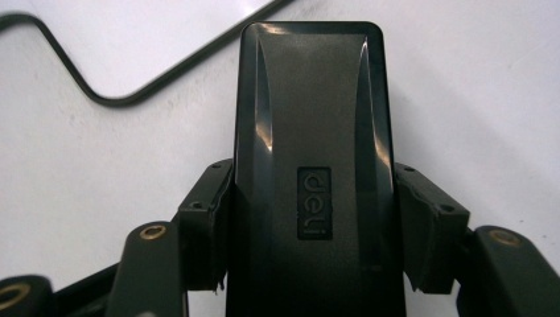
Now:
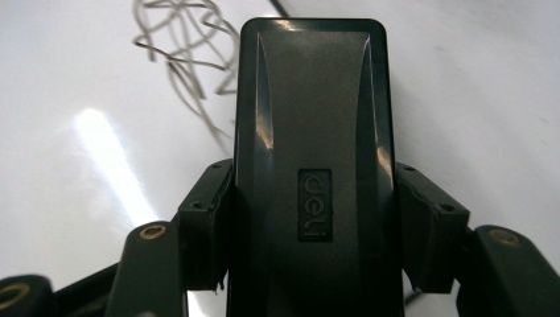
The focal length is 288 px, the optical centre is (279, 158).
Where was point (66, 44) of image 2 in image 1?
out of view
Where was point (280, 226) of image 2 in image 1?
moved
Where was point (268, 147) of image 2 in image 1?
moved
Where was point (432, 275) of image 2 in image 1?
on the gripper
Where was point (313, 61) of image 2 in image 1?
moved
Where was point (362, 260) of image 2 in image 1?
on the gripper
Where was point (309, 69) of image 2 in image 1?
moved
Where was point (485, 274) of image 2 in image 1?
on the gripper
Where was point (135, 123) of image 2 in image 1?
out of view
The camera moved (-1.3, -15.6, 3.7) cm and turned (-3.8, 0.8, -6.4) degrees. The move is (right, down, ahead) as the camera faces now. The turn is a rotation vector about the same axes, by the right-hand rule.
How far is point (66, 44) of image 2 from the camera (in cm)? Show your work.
Same point in image 1: out of view, so can't triangulate
Depth ≈ 12.6 cm
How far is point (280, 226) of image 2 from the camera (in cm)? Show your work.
Same point in image 1: it moved, so can't triangulate
Depth ≈ 7.4 cm
